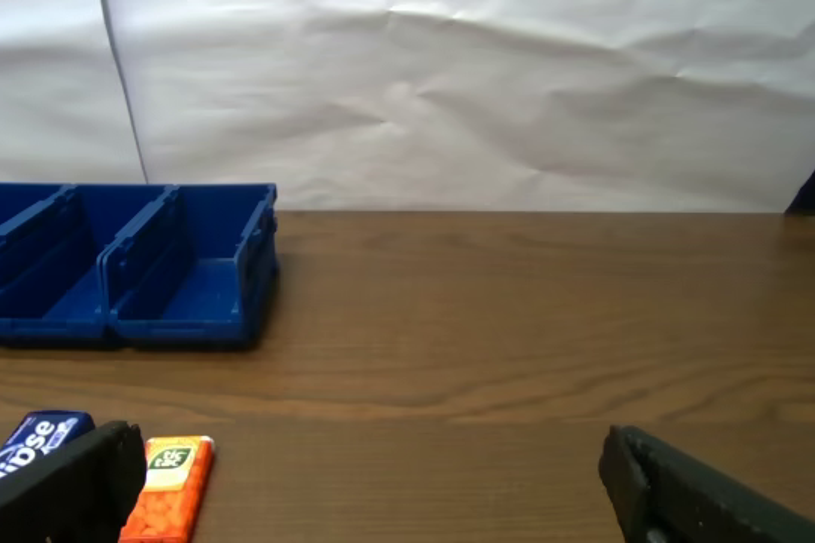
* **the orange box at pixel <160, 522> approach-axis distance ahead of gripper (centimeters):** 8
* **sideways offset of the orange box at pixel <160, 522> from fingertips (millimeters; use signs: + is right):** -108
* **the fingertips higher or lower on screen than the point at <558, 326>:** lower
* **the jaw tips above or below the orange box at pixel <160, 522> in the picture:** above
